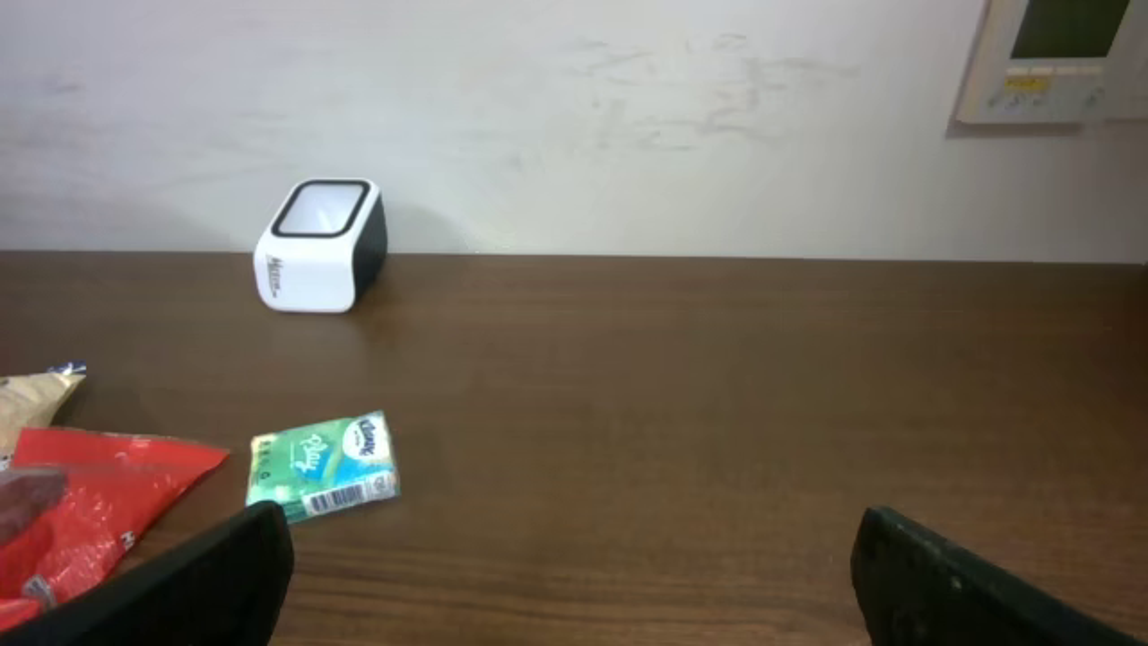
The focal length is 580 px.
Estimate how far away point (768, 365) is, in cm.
44.3
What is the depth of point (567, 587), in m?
0.276
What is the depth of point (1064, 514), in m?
0.314
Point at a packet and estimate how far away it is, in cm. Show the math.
Pixel: (325, 472)
Opposite edges: (250, 484), (390, 454)
Size in the image = sqrt((390 - 250)^2 + (484 - 454)^2) = 143 px
Physical size ≈ 7.4 cm
Depth = focal length * physical size / size in the image = 580 * 7.4 / 143 = 30.0 cm
